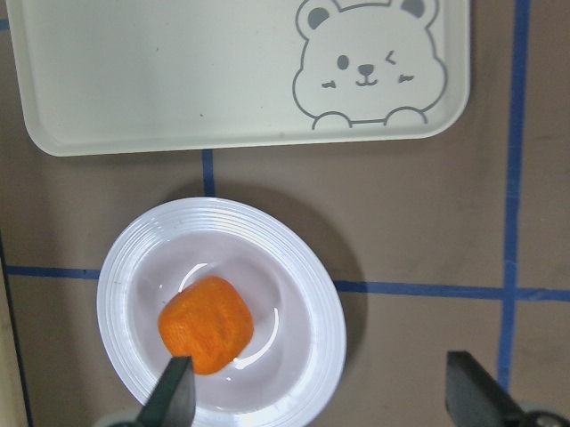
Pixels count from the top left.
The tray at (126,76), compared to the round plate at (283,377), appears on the left side in the image.
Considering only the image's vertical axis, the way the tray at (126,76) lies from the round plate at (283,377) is up.
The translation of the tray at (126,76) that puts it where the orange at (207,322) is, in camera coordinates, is 8cm to the right, 20cm down and 4cm back.
